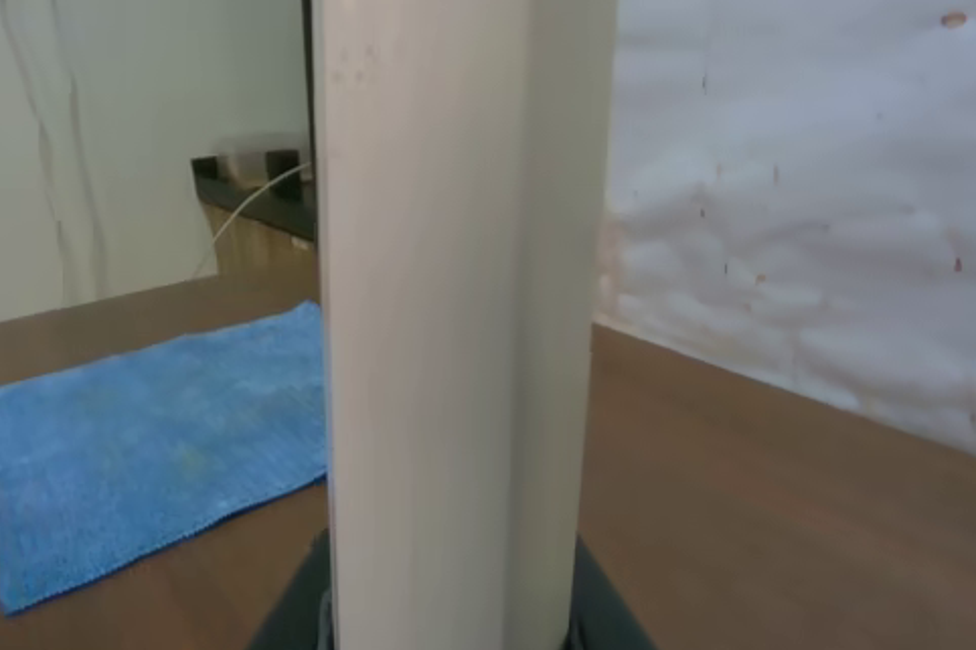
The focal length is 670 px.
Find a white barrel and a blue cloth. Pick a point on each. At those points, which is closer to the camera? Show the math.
White barrel: at (448, 329), depth ≈ 5.6 cm
Blue cloth: at (142, 460), depth ≈ 43.6 cm
Depths: 5.6 < 43.6
Closer: white barrel
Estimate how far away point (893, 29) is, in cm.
38.9
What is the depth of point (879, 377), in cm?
43.5
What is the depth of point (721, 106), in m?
0.483
